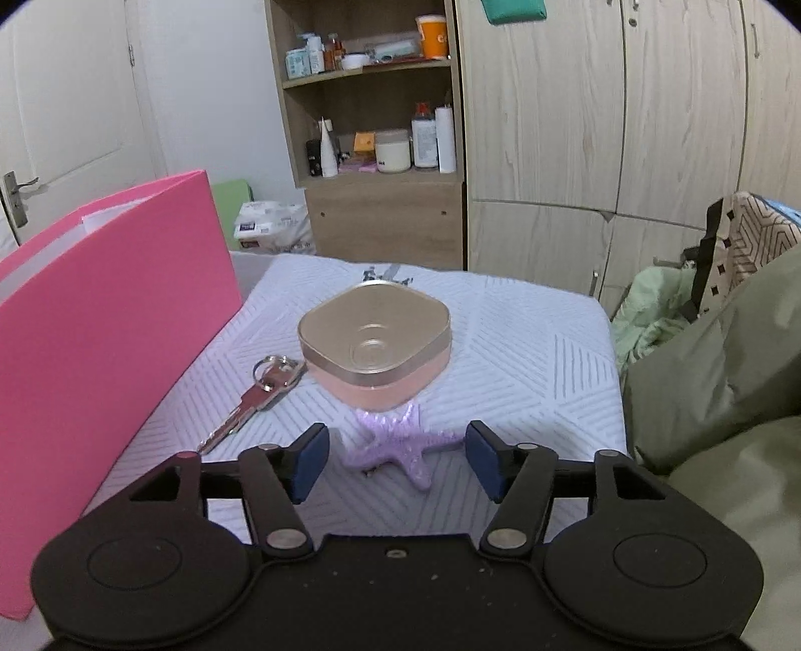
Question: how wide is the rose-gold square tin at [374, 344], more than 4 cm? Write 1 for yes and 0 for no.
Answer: 1

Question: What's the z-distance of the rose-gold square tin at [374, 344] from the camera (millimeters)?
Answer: 187 mm

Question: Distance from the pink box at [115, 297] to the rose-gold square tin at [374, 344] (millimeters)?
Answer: 145 mm

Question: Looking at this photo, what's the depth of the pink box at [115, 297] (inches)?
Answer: 6.2 in

